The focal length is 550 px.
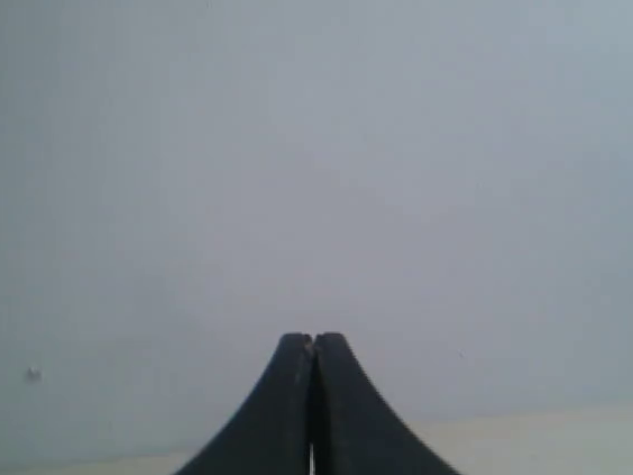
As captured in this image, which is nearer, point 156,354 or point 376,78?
point 376,78

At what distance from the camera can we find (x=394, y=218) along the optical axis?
0.64 m

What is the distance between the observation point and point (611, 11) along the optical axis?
0.58 meters

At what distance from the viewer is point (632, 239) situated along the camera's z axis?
628 millimetres

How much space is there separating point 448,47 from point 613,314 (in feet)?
1.17

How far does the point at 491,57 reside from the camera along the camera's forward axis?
1.979ft

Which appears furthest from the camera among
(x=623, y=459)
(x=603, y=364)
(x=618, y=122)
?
(x=603, y=364)

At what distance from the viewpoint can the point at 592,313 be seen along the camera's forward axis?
648mm

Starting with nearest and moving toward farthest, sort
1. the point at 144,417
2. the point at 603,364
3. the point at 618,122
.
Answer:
the point at 618,122, the point at 603,364, the point at 144,417

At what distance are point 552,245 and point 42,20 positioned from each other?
25.03 inches

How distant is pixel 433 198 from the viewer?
0.64 meters

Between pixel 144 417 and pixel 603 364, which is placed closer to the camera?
pixel 603 364

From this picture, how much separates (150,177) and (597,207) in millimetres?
512

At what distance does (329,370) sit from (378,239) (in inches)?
21.89

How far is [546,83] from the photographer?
23.79 inches

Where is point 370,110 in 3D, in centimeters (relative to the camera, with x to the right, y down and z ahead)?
(6.2, -14.4, 62.2)

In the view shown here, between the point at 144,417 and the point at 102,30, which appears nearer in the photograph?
the point at 102,30

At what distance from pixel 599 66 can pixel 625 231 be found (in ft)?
0.60

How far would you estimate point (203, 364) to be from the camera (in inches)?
27.32

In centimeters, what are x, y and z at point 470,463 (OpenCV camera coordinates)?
(16.1, 23.5, 59.3)

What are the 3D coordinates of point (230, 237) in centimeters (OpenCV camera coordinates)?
(-10.3, 0.0, 66.2)

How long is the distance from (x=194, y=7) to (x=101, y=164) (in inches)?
8.36

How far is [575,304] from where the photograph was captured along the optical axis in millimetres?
647
